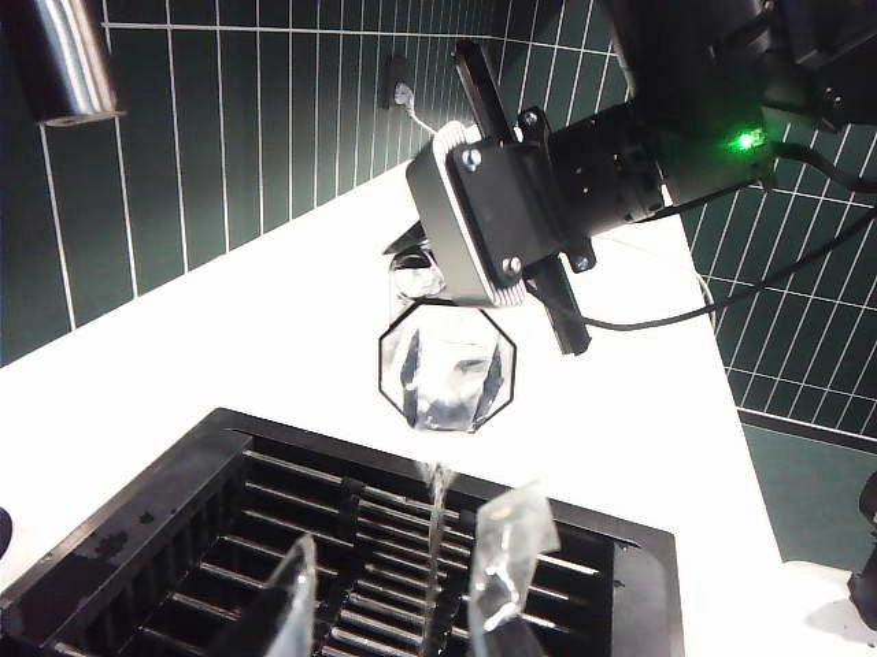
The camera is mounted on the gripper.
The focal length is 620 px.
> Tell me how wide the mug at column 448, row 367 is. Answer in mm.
74 mm
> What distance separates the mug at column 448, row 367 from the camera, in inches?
13.4 in
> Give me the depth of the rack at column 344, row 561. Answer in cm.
49.9 cm
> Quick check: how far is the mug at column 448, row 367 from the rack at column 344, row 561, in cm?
24.3 cm
